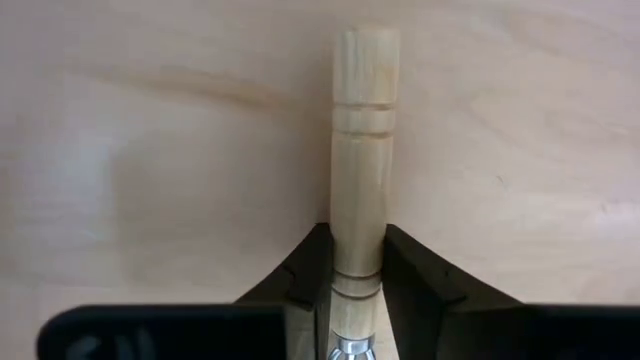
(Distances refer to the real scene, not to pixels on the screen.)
Q: How far is pixel 261,141 from pixel 311,61? A rough figure will do.
A: 23 millimetres
Q: From this vantage point, how far off is pixel 105,256?
[A] 189 millimetres
[B] 39 millimetres
[C] 412 millimetres
[D] 86 millimetres
A: [D]
Q: How much distance lies between pixel 105,256 and pixel 333,260, point to point?
[A] 41 millimetres
[B] 62 millimetres
A: [B]
Q: what depth is pixel 311,61 at
[A] 119 millimetres
[B] 78 millimetres
A: [B]
Q: Tell me the distance between the camera and pixel 233,67.
[A] 75 millimetres
[B] 42 millimetres
A: [A]
Q: Please report the distance between the lens and pixel 326,204.
[A] 32 millimetres
[B] 92 millimetres
[C] 54 millimetres
[D] 19 millimetres
A: [B]
Q: How far does pixel 333,260 lie from the point of view of this shot?
[A] 188 millimetres
[B] 809 millimetres
[C] 390 millimetres
[D] 91 millimetres
A: [D]
